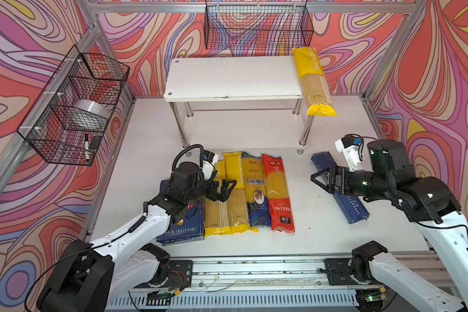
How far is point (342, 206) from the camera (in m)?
0.86
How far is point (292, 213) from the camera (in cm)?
86.9
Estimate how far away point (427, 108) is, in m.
0.88
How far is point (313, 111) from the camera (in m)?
0.69
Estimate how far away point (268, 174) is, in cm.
93.9
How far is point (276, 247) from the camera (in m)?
0.81
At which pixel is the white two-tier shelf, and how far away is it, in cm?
(267, 78), 80.2 cm
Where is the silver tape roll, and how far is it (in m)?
(88, 108), 0.748 m
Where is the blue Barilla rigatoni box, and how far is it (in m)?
(191, 226), 0.773 m
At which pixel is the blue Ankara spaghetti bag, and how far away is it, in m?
(257, 182), 0.913 m
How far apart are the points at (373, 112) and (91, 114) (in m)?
1.22
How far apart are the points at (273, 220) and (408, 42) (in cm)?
87.2
